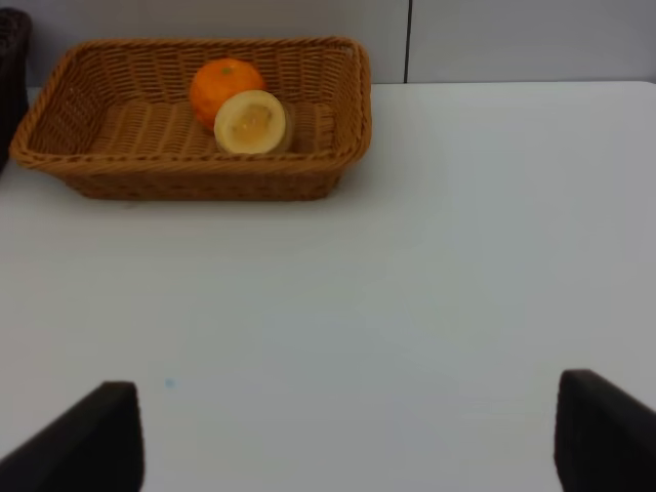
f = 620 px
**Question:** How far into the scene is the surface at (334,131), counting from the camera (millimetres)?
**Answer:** 578

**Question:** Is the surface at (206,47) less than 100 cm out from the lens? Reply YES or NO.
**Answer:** YES

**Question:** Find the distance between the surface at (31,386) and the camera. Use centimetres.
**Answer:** 41.3

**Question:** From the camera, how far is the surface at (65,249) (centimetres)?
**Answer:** 50.2

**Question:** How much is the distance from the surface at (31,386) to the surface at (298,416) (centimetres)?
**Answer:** 18.0

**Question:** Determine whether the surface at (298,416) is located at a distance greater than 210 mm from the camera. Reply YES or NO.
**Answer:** YES

